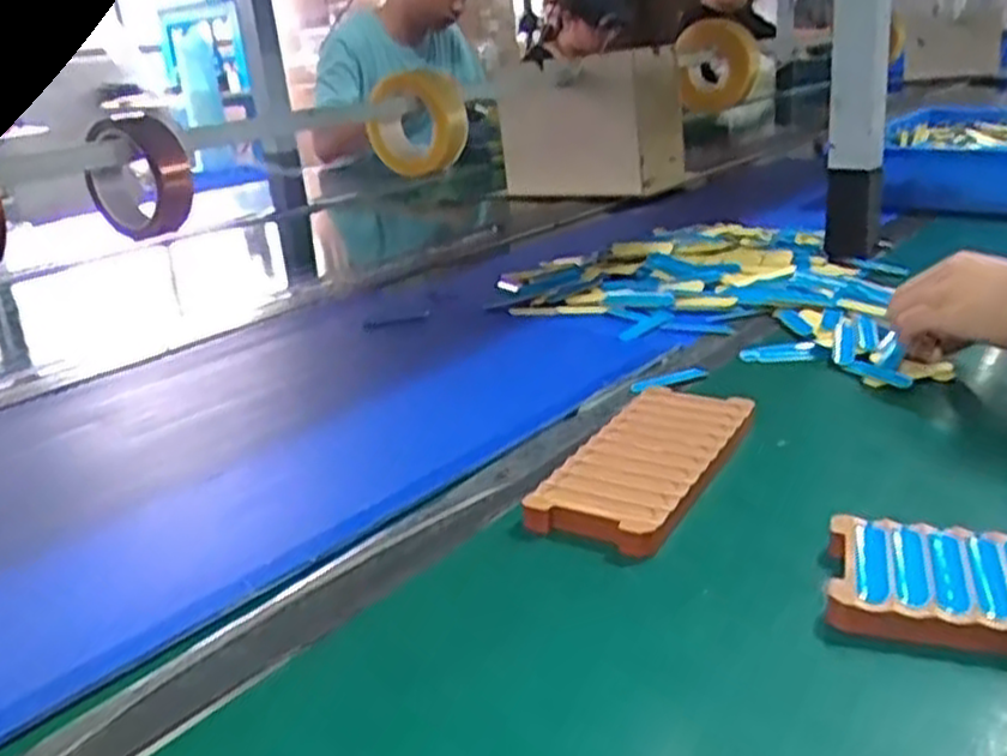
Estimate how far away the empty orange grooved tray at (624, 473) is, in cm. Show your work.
Opposite edges: (525, 527), (754, 403)
Actual size ≈ 15.3 cm
Size in pixels = √((754 − 525)² + (527 − 403)²) = 260 px
Focal length ≈ 910 px
Distance = focal length × actual size ÷ size in pixels = 910 × 15.3 ÷ 260 = 53.5 cm
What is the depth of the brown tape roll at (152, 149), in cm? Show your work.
Opposite edges: (139, 115), (138, 241)
Actual size ≈ 10.8 cm
Size in pixels = √((139 − 138)² + (241 − 115)²) = 126 px
Distance = focal length × actual size ÷ size in pixels = 910 × 10.8 ÷ 126 = 78.0 cm
